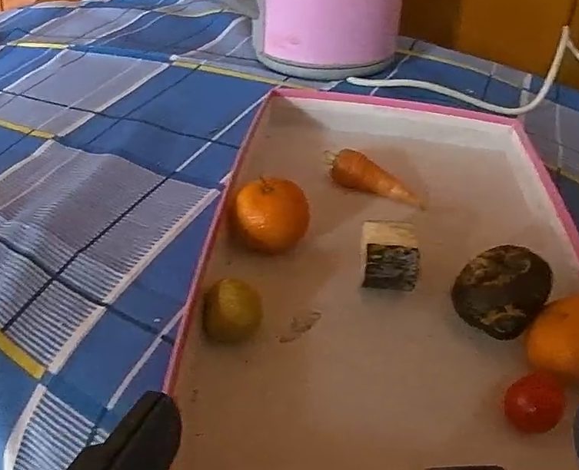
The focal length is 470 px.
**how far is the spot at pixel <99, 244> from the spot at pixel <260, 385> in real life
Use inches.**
Approximately 5.0 in.

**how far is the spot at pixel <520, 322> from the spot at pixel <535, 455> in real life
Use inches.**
Approximately 2.3 in.

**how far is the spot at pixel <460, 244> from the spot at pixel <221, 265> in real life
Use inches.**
Approximately 5.2 in.

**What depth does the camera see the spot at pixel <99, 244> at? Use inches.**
Approximately 9.8 in.

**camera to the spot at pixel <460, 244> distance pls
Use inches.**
It's about 9.9 in away.

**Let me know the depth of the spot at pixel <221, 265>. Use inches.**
Roughly 8.8 in from the viewpoint.

